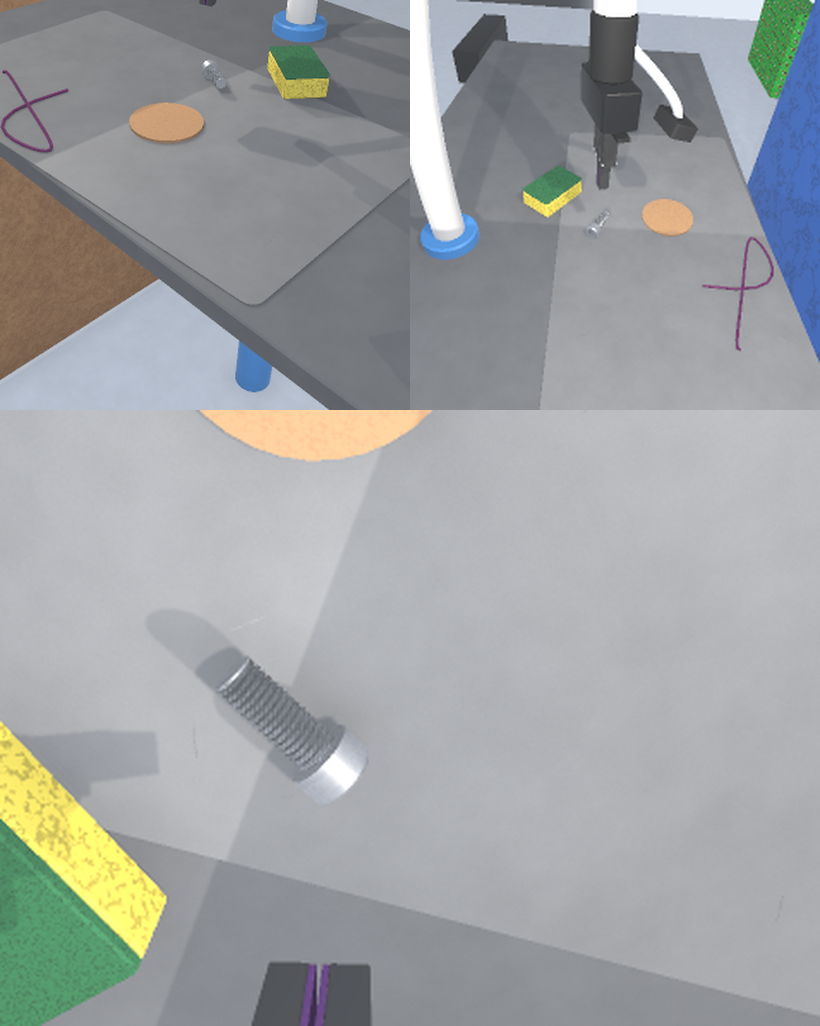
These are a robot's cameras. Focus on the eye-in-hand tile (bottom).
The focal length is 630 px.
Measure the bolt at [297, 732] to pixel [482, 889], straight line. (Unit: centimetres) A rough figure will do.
11 cm
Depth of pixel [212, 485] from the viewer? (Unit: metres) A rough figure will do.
0.18 m
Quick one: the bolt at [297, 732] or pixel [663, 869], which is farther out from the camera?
pixel [663, 869]
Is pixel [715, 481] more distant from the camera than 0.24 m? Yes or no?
no
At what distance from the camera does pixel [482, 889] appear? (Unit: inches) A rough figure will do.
10 in
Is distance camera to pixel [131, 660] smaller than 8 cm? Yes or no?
no
